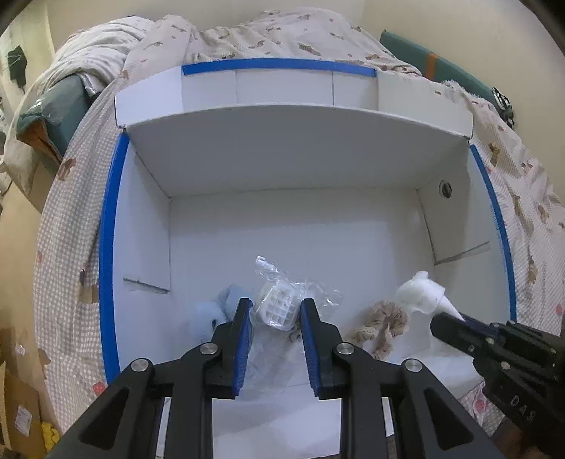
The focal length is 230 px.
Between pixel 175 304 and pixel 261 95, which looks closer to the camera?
pixel 175 304

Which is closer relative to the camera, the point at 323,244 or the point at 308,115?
the point at 308,115

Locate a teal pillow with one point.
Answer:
[428,61]

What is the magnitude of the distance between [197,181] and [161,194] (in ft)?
0.142

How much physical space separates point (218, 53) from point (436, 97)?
854mm

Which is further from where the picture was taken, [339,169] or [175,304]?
[339,169]

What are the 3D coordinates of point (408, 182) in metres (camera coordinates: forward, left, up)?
(0.271, -0.168, 0.065)

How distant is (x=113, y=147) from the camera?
0.303 meters

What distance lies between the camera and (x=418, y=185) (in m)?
0.281

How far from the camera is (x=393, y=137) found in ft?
0.615

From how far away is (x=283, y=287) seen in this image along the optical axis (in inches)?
4.78

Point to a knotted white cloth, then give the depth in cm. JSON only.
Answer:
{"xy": [423, 293], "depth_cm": 14.0}

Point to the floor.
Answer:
(30,362)

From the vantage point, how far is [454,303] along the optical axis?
219 millimetres

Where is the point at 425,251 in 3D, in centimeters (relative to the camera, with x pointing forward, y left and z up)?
(26.3, -19.0, -2.6)

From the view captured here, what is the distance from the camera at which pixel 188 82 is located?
30.2 centimetres

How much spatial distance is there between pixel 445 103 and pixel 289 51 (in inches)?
31.31

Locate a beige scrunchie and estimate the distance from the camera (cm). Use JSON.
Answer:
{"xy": [384, 323], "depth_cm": 21.7}

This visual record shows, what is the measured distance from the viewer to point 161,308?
0.188 m

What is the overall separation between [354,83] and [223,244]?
35.9 centimetres

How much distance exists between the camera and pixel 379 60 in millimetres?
776
